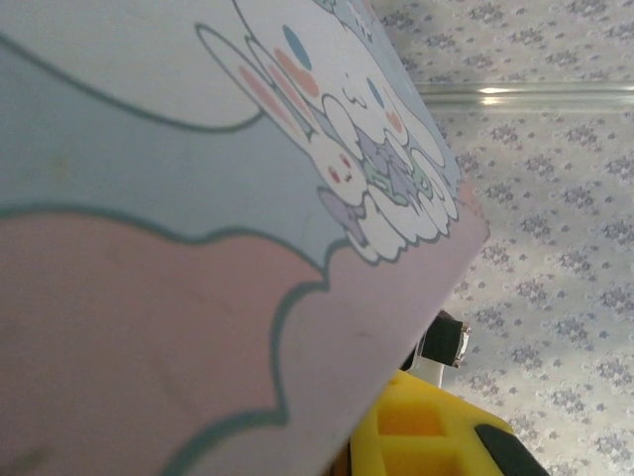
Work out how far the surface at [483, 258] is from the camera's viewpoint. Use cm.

approx. 71.0 cm

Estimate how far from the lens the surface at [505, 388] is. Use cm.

approx. 65.9 cm

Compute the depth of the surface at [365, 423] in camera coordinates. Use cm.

approx. 6.2 cm

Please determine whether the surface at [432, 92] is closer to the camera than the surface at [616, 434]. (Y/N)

N

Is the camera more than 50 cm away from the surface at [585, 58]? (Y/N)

Y

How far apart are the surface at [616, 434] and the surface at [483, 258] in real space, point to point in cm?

approx. 33.1 cm

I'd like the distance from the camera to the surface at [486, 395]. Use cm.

approx. 66.5 cm

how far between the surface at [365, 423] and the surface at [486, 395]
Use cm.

approx. 70.6 cm

